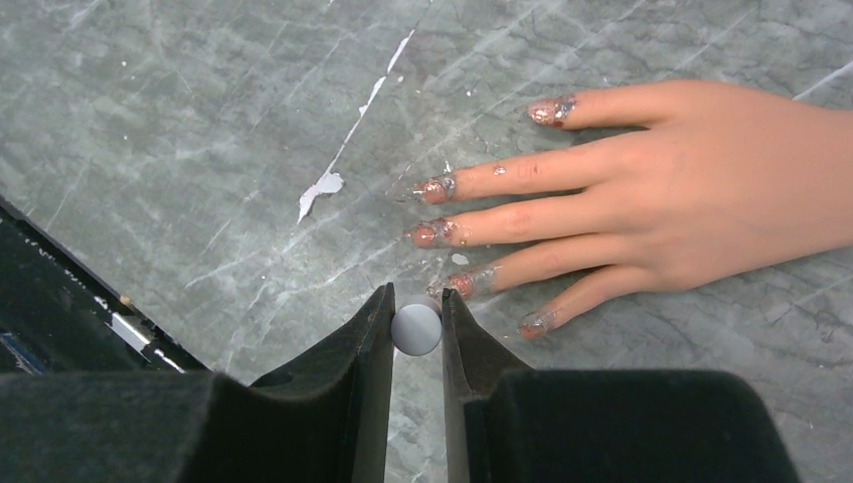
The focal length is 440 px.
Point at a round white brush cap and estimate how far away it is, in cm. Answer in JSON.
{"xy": [416, 330], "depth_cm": 13.8}
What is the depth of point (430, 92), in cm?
22.0
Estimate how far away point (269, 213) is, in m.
0.240
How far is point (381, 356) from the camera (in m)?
0.104
